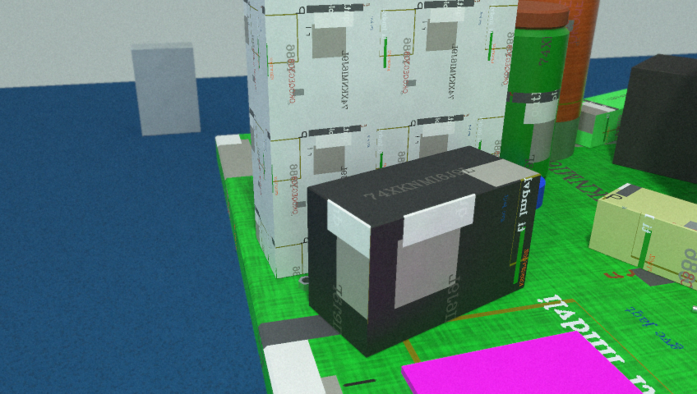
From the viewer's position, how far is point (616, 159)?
0.607 m

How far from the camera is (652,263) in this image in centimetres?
42.3

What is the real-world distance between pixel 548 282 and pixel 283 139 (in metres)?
0.198

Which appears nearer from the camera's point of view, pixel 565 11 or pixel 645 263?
pixel 645 263

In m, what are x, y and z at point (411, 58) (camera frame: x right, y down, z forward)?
(0.039, -0.085, 0.382)

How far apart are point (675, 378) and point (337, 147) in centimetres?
22.7

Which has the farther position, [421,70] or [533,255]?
[533,255]

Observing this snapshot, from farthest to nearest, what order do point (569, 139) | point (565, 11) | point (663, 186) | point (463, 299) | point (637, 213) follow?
point (569, 139)
point (663, 186)
point (565, 11)
point (637, 213)
point (463, 299)

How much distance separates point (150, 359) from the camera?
176.7 cm

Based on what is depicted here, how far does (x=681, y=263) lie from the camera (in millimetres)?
408

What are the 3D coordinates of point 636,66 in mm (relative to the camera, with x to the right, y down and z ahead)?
(263, -119, 571)

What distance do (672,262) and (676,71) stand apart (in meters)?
0.224

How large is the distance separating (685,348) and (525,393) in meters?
0.111

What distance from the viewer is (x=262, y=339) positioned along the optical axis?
357 millimetres

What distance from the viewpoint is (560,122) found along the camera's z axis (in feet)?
1.974

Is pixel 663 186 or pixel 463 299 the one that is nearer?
pixel 463 299

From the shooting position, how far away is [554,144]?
2.001 ft

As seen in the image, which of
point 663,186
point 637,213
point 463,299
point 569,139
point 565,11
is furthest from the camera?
point 569,139

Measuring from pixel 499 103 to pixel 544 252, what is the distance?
0.115 meters

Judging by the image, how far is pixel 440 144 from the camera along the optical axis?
0.414 meters

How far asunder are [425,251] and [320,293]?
7.1 centimetres

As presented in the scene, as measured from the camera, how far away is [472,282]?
0.371 m

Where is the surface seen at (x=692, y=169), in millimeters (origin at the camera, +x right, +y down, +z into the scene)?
(312, -25, 566)
